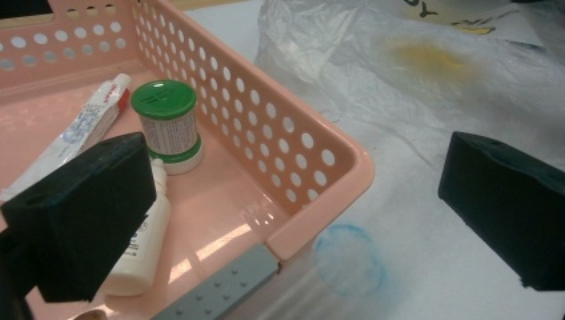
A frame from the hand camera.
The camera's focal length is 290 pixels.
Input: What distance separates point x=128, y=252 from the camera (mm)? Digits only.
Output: 138
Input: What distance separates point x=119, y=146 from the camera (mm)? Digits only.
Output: 72
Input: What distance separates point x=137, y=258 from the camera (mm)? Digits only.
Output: 140
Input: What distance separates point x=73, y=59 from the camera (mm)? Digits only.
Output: 264
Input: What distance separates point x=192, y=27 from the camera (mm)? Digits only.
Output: 196
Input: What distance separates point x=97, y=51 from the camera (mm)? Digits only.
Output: 273
